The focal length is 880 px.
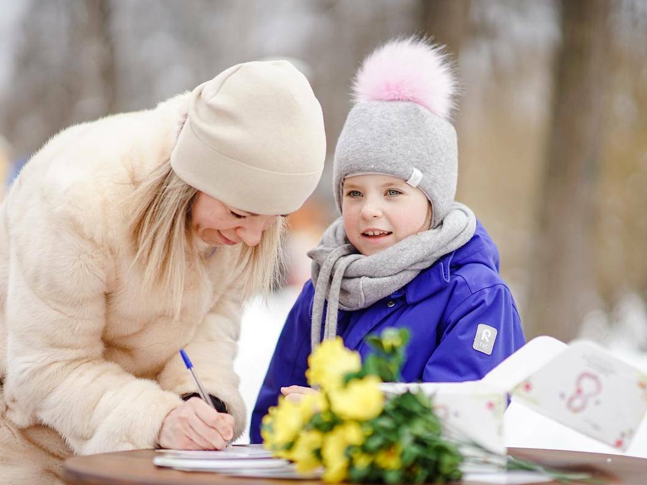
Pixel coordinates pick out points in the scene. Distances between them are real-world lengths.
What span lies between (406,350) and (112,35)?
767 centimetres

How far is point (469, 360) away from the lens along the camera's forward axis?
2363mm

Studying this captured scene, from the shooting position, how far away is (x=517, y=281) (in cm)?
1161

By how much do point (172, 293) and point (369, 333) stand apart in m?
0.62

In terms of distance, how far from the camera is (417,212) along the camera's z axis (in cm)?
263

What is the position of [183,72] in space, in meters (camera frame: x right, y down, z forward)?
(-2.55, -3.11, 16.13)

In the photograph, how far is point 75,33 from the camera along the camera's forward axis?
11.2 m

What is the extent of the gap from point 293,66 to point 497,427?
1.04 metres

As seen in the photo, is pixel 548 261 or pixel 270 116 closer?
pixel 270 116

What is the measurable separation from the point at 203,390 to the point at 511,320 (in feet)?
2.90

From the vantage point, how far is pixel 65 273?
2.17 metres

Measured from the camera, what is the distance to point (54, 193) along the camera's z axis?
2.20 meters

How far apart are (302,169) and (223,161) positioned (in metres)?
0.19

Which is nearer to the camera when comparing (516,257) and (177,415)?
(177,415)

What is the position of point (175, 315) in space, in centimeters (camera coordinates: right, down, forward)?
(-40, 20, 241)

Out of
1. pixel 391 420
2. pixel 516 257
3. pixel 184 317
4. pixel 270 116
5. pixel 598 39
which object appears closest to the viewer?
pixel 391 420

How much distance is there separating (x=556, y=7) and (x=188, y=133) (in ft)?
20.4

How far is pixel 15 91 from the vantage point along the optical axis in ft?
56.8

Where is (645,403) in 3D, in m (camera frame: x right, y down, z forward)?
(0.65, 0.33, 1.79)

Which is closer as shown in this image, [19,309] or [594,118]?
[19,309]

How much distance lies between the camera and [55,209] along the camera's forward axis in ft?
7.14

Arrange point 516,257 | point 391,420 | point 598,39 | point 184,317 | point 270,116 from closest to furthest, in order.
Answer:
point 391,420 → point 270,116 → point 184,317 → point 598,39 → point 516,257

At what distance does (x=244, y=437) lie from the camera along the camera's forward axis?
4.13 metres
